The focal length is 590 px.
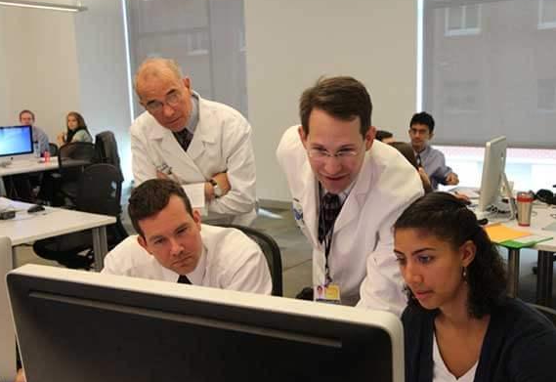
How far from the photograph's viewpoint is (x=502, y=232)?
282cm

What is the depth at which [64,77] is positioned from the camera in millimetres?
8120

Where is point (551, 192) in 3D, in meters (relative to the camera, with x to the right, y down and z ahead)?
(1.67, 0.01, 3.56)

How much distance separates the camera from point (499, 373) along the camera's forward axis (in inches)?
47.5

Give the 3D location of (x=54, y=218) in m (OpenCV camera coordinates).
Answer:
(-1.31, 0.16, 3.46)

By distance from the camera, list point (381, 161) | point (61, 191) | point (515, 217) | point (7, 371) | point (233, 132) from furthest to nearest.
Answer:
point (61, 191)
point (515, 217)
point (233, 132)
point (381, 161)
point (7, 371)

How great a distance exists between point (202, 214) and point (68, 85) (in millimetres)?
6558

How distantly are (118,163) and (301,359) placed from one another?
5.69 meters

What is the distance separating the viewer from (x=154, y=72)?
2019 mm

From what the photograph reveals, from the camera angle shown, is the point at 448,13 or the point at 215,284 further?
the point at 448,13

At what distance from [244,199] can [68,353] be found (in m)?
1.69

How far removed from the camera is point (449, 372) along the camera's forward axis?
130 cm

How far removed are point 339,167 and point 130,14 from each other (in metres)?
7.49

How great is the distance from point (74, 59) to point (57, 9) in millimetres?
895

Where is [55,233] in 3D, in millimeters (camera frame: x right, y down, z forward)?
(-1185, 229, 3137)

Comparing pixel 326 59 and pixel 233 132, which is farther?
pixel 326 59

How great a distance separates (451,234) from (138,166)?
4.95 ft

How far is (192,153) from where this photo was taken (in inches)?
92.7

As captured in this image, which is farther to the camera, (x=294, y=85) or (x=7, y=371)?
(x=294, y=85)

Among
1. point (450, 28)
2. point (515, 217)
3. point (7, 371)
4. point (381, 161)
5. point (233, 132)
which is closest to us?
point (7, 371)

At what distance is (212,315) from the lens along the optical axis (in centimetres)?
57

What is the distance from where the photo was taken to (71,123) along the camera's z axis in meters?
7.20

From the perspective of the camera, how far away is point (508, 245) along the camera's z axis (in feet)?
8.61
